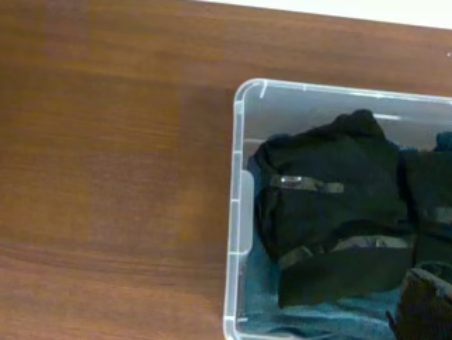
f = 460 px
The physical width of the black garment at pixel x=334, y=226 comes out to 14.5 centimeters.
The black garment at pixel x=334, y=226 appears at a camera distance of 44.6 centimeters.
